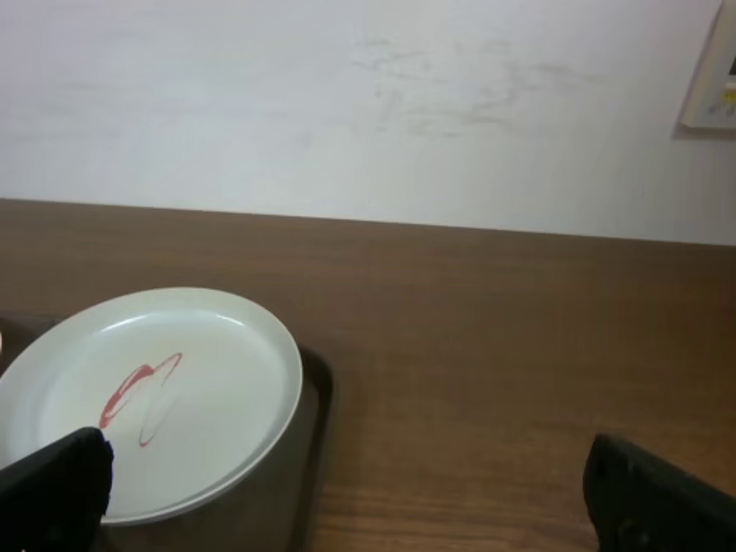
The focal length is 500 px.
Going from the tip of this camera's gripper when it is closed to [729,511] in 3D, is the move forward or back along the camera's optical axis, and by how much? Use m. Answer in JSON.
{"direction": "back", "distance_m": 0.029}

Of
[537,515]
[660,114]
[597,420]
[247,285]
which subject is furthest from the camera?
[660,114]

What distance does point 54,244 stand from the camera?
526mm

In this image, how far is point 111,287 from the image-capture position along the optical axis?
459 millimetres

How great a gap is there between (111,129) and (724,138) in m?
0.715

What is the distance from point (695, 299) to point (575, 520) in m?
0.335

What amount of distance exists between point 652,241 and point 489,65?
30.3 cm

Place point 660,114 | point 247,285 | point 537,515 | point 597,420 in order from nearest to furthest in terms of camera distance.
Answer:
point 537,515 < point 597,420 < point 247,285 < point 660,114

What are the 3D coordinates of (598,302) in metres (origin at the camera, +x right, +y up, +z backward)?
(0.224, -0.026, -0.493)

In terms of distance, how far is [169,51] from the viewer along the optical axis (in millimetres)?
542

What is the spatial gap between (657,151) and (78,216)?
0.695m

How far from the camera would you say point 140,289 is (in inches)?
18.09

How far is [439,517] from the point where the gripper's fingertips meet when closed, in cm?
20.8

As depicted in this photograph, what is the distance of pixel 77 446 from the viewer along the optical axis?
0.272 feet

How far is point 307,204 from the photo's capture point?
62.7cm

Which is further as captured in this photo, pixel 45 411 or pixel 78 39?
pixel 78 39

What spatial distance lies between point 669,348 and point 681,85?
12.09 inches

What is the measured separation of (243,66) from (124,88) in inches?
5.63

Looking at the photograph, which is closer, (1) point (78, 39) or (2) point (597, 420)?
(2) point (597, 420)

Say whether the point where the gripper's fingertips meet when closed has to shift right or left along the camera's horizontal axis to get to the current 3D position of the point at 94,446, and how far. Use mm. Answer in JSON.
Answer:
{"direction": "left", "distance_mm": 45}

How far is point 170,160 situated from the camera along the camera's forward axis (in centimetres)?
60.0

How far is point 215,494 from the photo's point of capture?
0.261 metres

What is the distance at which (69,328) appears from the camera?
0.346m

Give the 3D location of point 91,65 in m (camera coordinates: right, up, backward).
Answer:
(-0.316, 0.241, -0.548)

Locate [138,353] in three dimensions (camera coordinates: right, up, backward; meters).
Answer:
(-0.166, -0.056, -0.352)

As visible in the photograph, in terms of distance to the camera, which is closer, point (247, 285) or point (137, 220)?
point (247, 285)

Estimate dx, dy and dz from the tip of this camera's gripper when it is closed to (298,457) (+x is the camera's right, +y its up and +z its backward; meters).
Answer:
(-0.038, -0.076, -0.207)
